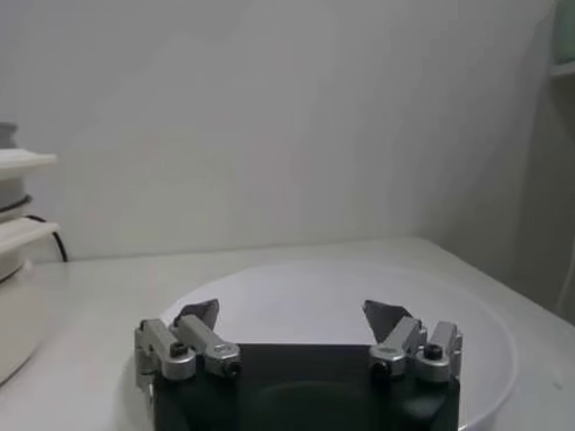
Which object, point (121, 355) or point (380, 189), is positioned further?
point (380, 189)

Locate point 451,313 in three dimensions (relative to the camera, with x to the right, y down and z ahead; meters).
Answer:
(0.163, 0.098, 0.387)

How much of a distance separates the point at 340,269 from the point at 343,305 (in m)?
0.06

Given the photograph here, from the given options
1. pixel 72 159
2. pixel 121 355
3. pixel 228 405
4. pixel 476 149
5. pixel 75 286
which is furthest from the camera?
pixel 476 149

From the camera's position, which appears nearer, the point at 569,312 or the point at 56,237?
the point at 56,237

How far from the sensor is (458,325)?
36.9 cm

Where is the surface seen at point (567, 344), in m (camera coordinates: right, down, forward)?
(0.256, 0.118, 0.356)

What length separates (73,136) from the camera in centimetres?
61.8

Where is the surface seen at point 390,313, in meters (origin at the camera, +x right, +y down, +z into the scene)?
(0.054, 0.051, 0.203)

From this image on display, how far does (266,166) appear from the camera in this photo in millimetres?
671

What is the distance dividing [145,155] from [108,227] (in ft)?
0.48

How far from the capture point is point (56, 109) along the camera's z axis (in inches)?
23.87

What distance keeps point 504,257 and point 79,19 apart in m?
0.87

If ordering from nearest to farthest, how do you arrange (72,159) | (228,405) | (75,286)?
(228,405), (75,286), (72,159)

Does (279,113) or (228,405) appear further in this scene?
(279,113)

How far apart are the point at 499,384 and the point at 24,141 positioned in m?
0.71

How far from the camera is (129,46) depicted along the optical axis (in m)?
0.60

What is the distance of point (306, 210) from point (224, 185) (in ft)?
0.50

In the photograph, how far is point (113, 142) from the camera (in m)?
0.63

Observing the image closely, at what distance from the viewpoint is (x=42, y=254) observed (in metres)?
0.66

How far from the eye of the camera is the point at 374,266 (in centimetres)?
49.0

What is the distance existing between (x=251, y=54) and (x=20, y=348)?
51.3 centimetres

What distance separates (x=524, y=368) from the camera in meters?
0.33
